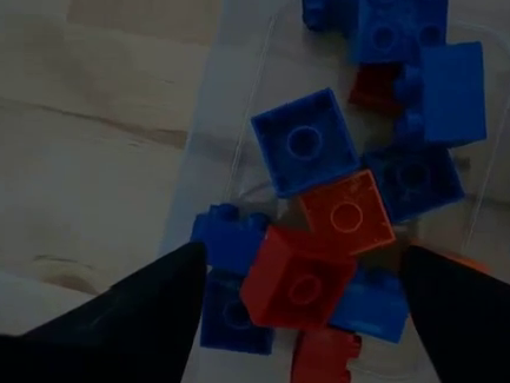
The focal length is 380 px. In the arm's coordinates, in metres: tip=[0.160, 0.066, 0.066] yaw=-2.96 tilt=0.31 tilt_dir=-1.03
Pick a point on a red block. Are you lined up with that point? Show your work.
Red block: pixel (300, 272)
Spot straight below the gripper: (310, 234)
Error right in the image ≈ -0.002 m
Error up in the image ≈ -0.012 m
Image right, in the arm's axes = (cos(yaw), sin(yaw)) = (cos(-2.96), sin(-2.96)) = (-0.984, -0.181)
Image up, in the arm's axes = (-sin(yaw), cos(yaw)) = (0.181, -0.984)
Move = error right · image right + error up · image up = -0.002 · (-0.984, -0.181) + (-0.012) · (0.181, -0.984) = (0.000, 0.012) m
Target = tip + move = (0.160, 0.066) + (0.000, 0.012) = (0.160, 0.078) m
Distance to move = √(0.000² + 0.012²) = 0.012 m
Lined up (within 0.02 m)? 0.012 < 0.02, so yes
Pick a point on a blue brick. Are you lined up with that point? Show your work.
Blue brick: pixel (300, 129)
Spot straight below the gripper: (310, 234)
Error right in the image ≈ -0.004 m
Error up in the image ≈ 0.039 m
Image right, in the arm's axes = (cos(yaw), sin(yaw)) = (cos(-2.96), sin(-2.96)) = (-0.984, -0.181)
Image up, in the arm's axes = (-sin(yaw), cos(yaw)) = (0.181, -0.984)
Move = error right · image right + error up · image up = -0.004 · (-0.984, -0.181) + 0.039 · (0.181, -0.984) = (0.011, -0.038) m
Target = tip + move = (0.160, 0.066) + (0.011, -0.038) = (0.171, 0.028) m
Distance to move = √(0.011² + (-0.038)²) = 0.040 m
Lined up (within 0.02 m)? 0.040 ≥ 0.02, so no
